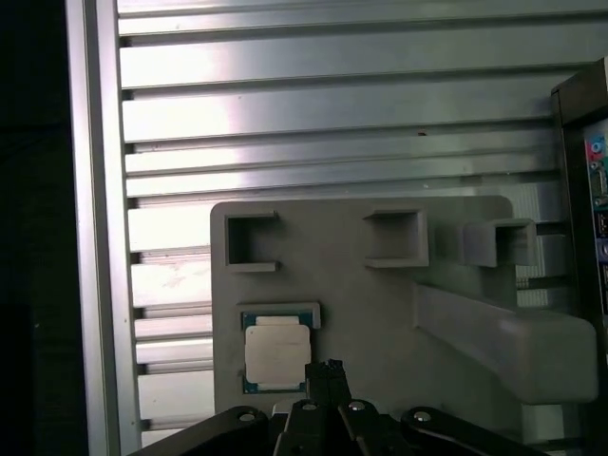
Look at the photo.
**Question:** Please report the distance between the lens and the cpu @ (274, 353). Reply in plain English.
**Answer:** I'd estimate 9.8 inches.

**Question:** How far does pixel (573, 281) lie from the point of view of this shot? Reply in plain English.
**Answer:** Roughly 10.6 inches.

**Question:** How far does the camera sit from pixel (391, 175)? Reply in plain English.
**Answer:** 10.9 inches, roughly.

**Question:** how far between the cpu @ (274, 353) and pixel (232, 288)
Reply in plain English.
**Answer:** My estimate is 2.1 inches.

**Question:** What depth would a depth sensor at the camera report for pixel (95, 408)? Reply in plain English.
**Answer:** I'd say 10.5 inches.

